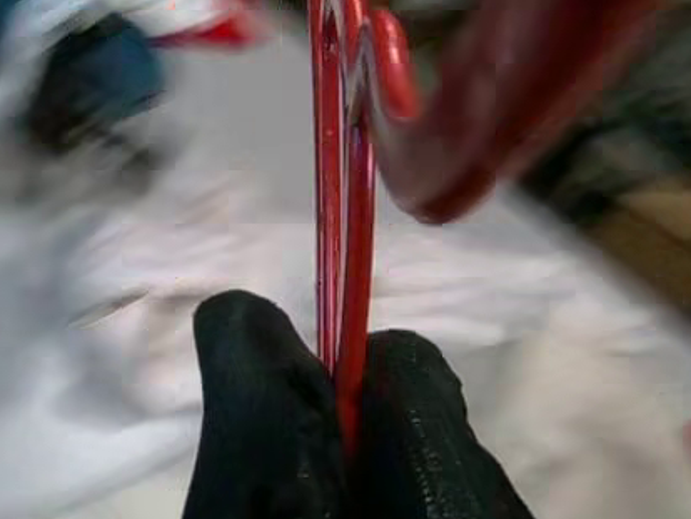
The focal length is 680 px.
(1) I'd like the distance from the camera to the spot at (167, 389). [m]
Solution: It's about 0.379 m away.
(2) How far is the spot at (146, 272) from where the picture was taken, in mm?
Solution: 443 mm from the camera.
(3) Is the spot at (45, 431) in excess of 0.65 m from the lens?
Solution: no
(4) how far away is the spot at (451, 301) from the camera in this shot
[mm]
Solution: Roughly 536 mm from the viewpoint.
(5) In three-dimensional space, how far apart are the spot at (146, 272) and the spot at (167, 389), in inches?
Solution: That's roughly 3.8 in.
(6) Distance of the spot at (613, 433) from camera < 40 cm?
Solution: yes
